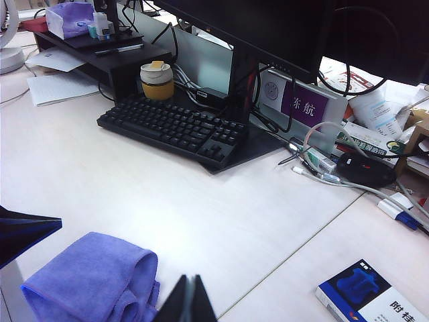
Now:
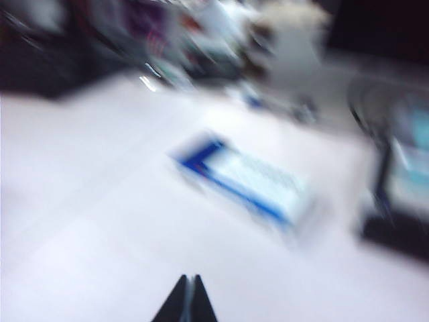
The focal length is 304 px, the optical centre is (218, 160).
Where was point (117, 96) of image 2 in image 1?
[268, 181]
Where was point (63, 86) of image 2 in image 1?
[225, 165]
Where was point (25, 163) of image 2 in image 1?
[191, 244]
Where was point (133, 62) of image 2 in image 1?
[281, 141]
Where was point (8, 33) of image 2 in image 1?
[181, 89]
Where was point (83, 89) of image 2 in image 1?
[239, 166]
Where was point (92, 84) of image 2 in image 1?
[246, 162]
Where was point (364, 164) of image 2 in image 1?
out of view
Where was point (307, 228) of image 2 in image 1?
out of view
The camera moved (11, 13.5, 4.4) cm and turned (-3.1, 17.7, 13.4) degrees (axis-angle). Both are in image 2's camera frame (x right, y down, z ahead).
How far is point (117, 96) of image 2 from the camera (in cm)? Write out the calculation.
Same point in image 1: (268, 181)
Lens distortion: small
Without the rotation = (268, 181) rotated by (3.1, -17.7, -13.4) degrees = (176, 163)
Disparity in y = 163 - 96 = 67 px
Pixels from centre = 163 - 160 = 3 px
Depth = (focal length × move down - pixels from centre × move ahead) / disparity = (304 × 13.5 - 3 × 4.4) / 67 = (4104 - 13.2) / 67 = 4090.8 / 67 = 61.1 cm
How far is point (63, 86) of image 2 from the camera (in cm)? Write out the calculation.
Same point in image 1: (225, 165)
Lens distortion: small
Without the rotation = (225, 165) rotated by (3.1, -17.7, -13.4) degrees = (129, 158)
Disparity in y = 158 - 86 = 72 px
Pixels from centre = 158 - 160 = -2 px
Depth = (focal length × move down - pixels from centre × move ahead) / disparity = (304 × 13.5 - (-2) × 4.4) / 72 = (4104 - (-8.8)) / 72 = 4112.8 / 72 = 57.1 cm
